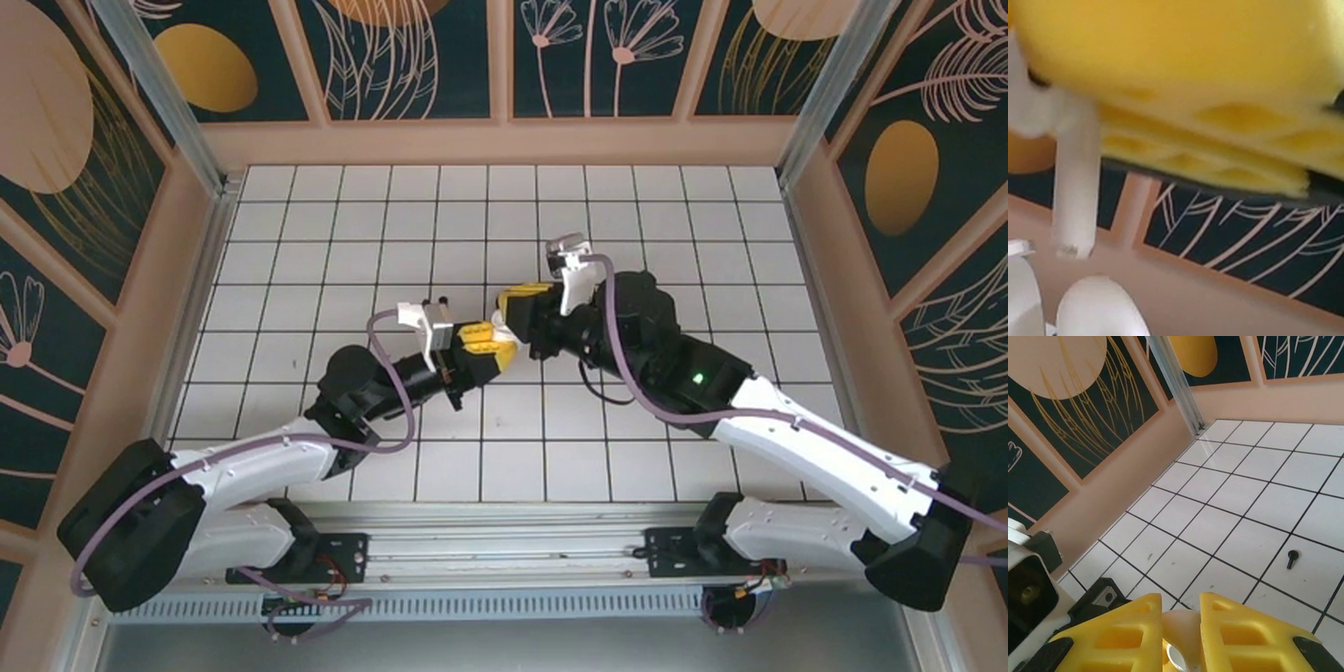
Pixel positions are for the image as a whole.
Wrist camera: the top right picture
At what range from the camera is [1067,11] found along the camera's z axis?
7.1cm

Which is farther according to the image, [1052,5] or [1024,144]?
[1024,144]

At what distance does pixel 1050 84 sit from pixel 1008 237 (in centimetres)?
71.7

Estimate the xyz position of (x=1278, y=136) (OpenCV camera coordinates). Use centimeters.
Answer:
(1.3, -0.4, 8.4)

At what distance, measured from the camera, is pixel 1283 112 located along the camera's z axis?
75 mm

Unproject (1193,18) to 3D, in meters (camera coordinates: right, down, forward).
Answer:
(0.002, -0.016, 0.069)

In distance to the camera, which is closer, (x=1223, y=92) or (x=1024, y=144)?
(x=1223, y=92)

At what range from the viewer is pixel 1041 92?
0.250 feet

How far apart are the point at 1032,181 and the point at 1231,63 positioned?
706 mm

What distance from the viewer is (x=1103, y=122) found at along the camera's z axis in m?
0.087

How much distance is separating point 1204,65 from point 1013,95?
2.5cm

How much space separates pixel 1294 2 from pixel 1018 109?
35 mm

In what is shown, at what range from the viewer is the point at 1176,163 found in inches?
4.29

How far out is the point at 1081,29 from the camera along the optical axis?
0.233 feet

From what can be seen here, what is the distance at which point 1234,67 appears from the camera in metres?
0.069

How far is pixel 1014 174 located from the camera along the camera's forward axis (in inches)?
29.66

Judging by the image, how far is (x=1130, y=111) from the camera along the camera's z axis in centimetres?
8.6

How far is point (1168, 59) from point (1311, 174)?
0.177 feet

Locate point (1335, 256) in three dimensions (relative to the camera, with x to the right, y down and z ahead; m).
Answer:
(0.169, 0.096, 0.689)
